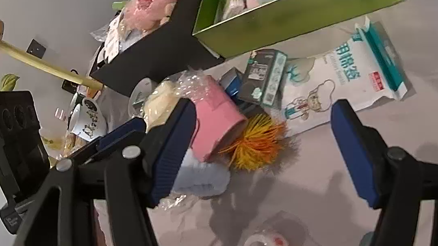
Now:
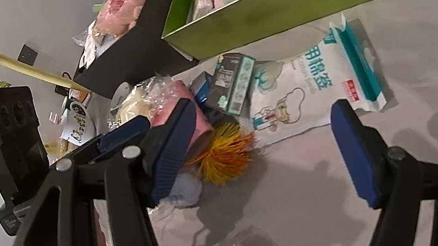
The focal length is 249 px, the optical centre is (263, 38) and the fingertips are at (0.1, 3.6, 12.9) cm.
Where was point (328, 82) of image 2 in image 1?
[357, 74]
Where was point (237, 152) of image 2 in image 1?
[271, 139]
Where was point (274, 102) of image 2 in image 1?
[307, 93]
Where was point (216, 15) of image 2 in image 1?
[248, 15]
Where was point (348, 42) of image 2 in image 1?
[371, 40]
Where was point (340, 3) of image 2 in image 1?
[363, 7]
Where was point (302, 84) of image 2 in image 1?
[333, 76]
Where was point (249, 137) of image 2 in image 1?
[281, 126]
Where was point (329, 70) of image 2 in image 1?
[358, 64]
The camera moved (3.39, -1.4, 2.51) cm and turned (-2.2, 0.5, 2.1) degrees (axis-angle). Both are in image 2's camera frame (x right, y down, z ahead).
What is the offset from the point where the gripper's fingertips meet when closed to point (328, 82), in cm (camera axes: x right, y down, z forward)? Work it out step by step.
In image 1: (357, 74)
Lens distortion: too large to triangulate
Depth by eye ≈ 20.1 cm
Right of the camera ≈ 5.5 cm
Down from the camera ≈ 3.7 cm
Offset = (right, down, depth) - fingertips = (5.5, 3.7, 20.1) - (0.1, 3.6, 12.9) = (5.4, 0.1, 7.2) cm
Between the fingers? no
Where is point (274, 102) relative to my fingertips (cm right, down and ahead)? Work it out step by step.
In image 1: (307, 93)
Lens distortion: small
Corrected for the turn = (307, 93) rotated by (2.2, -0.5, -2.1) degrees = (306, 81)
Parallax in x = 306 - 274 = 32 px
Pixels from centre = 306 - 263 = 43 px
Depth = (focal length × move right - pixels from centre × move ahead) / parallax = (249 × 3.39 - 43 × 2.51) / 32 = (844.11 - 107.93) / 32 = 736.18 / 32 = 23.0 cm
Right of the camera ≈ 1.1 cm
Down from the camera ≈ 6.1 cm
Offset = (right, down, depth) - fingertips = (1.1, 6.1, 23.0) - (0.1, 3.6, 12.9) = (1.0, 2.5, 10.1) cm
Between the fingers? no
